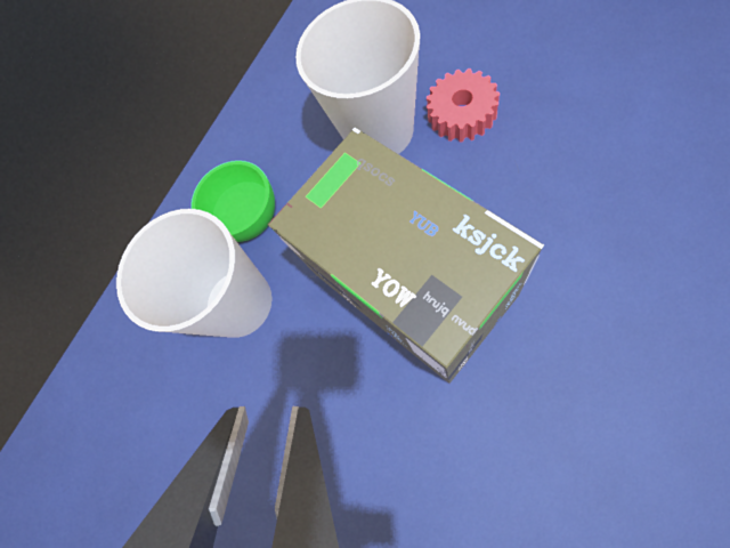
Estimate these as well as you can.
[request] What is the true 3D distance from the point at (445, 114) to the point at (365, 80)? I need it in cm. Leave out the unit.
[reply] 7.5
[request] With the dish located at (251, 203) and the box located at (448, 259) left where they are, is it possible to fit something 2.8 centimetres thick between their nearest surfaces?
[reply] yes
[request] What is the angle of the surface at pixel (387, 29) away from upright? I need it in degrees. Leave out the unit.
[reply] 8
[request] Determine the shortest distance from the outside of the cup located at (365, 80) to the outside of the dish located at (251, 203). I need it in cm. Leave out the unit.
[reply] 7.0
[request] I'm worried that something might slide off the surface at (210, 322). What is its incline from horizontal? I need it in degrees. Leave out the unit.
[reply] 82
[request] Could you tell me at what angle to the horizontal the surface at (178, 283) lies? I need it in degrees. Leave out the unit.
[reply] 82
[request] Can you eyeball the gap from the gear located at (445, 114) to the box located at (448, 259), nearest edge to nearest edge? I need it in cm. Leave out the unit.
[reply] 7.6
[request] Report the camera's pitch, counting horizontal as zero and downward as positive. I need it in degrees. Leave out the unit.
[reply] 68
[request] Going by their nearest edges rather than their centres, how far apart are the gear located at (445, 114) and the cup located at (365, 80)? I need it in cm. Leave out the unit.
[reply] 1.1
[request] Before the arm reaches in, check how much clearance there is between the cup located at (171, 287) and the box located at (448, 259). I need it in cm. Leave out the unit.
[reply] 2.8
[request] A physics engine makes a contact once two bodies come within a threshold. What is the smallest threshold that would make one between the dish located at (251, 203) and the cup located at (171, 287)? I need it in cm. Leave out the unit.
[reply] 1.5
